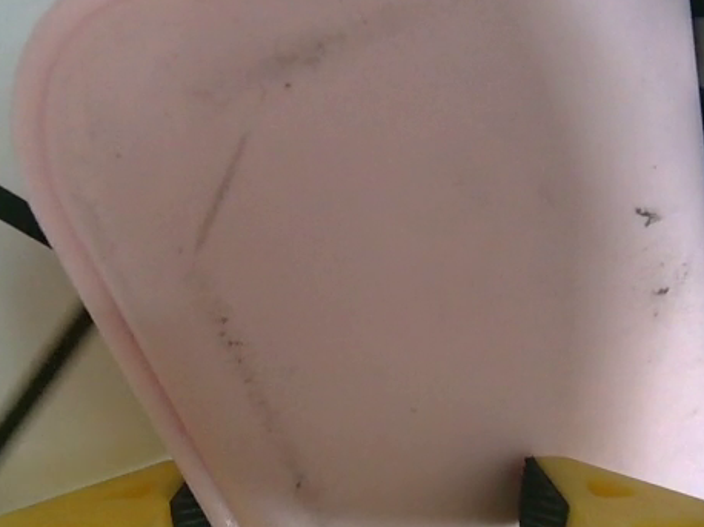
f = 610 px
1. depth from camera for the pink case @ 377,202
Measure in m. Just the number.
0.083
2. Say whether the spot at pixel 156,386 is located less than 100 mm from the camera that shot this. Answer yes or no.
yes
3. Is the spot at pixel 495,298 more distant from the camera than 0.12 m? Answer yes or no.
no
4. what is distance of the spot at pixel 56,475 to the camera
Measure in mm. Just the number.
94
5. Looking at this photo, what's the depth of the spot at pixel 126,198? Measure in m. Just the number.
0.073
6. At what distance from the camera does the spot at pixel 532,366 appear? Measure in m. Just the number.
0.101
